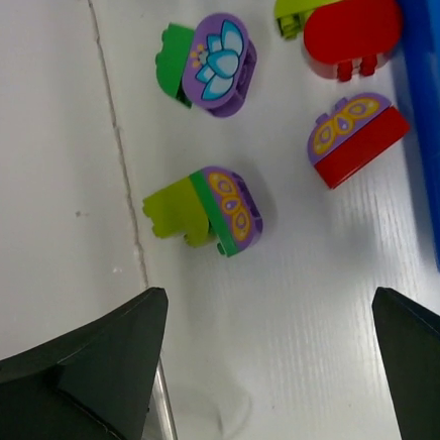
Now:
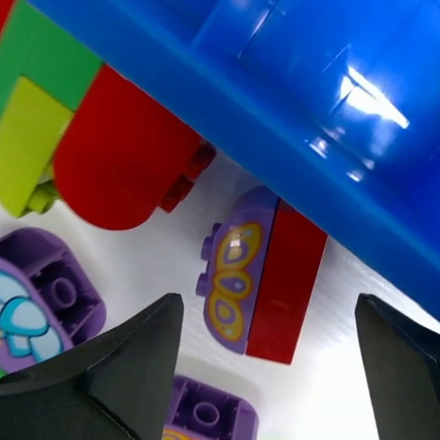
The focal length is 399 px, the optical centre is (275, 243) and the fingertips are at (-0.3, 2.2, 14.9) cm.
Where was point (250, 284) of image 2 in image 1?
[350, 130]
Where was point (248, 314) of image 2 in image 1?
[335, 145]
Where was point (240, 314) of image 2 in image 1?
[332, 141]
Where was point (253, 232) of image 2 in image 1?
[374, 106]
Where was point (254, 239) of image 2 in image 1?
[371, 110]
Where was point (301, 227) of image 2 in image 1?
[394, 122]
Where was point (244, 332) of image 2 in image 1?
[325, 153]
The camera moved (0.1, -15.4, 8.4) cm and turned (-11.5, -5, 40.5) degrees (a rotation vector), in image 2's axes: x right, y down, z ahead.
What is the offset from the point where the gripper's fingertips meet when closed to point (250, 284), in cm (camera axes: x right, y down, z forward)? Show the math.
Match in image 1: (350, 130)
Lens distortion: small
Without the rotation = (350, 130) rotated by (11.5, 5, -40.5) degrees = (262, 4)
Disparity in y = 4 - 284 = -280 px
Pixels from centre = 4 - 243 = -239 px
Depth = (focal length * move down - pixels from centre * move ahead) / disparity = (399 * (-15.4) - (-239) * 8.4) / (-280) = (-6144.6 - (-2007.6)) / (-280) = -4137 / (-280) = 14.8 cm
Right of the camera = (x - centre x) * depth / focal length = (250 - 275) * 14.8 / 399 = -0.9 cm
Down from the camera = (y - centre y) * depth / focal length = (284 - 243) * 14.8 / 399 = 1.5 cm
From the fingertips = (right, down, depth) - fingertips = (-0.9, 1.5, 14.8) - (-0.3, 2.2, 14.9) = (-0.6, -0.7, -0.1) cm
Is that point where the fingertips would close? yes
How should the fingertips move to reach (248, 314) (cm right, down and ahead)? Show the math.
Match in image 1: (335, 145)
Lens distortion: small
Without the rotation = (335, 145) rotated by (11.5, 5, -40.5) degrees = (260, 30)
Disparity in y = 30 - 314 = -284 px
Pixels from centre = 30 - 243 = -213 px
Depth = (focal length * move down - pixels from centre * move ahead) / disparity = (399 * (-15.4) - (-213) * 8.4) / (-284) = (-6144.6 - (-1789.2)) / (-284) = -4355.4 / (-284) = 15.3 cm
Right of the camera = (x - centre x) * depth / focal length = (248 - 275) * 15.3 / 399 = -1.0 cm
Down from the camera = (y - centre y) * depth / focal length = (314 - 243) * 15.3 / 399 = 2.7 cm
From the fingertips = (right, down, depth) - fingertips = (-1.0, 2.7, 15.3) - (-0.3, 2.2, 14.9) = (-0.7, 0.5, 0.4) cm
Is that point where the fingertips would close? yes
